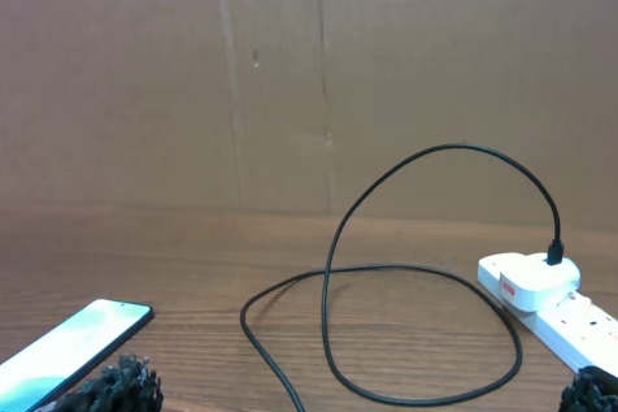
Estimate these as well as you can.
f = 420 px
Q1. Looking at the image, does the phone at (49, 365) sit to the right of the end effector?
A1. No

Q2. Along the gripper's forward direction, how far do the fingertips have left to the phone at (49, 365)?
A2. Approximately 0.20 m.

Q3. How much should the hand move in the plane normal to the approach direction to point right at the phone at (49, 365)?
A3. Left by 0.27 m, then down by 0.18 m.

